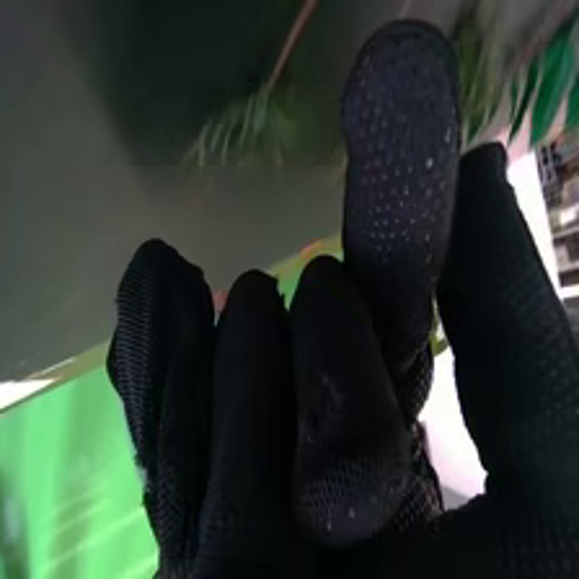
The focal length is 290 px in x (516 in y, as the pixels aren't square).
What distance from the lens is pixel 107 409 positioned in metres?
1.06

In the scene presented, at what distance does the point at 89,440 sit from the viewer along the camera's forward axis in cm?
104.0

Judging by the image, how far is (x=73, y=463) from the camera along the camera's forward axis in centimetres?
102.2

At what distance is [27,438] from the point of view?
98.6 centimetres

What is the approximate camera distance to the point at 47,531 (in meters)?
0.99

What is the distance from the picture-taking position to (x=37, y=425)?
997 mm
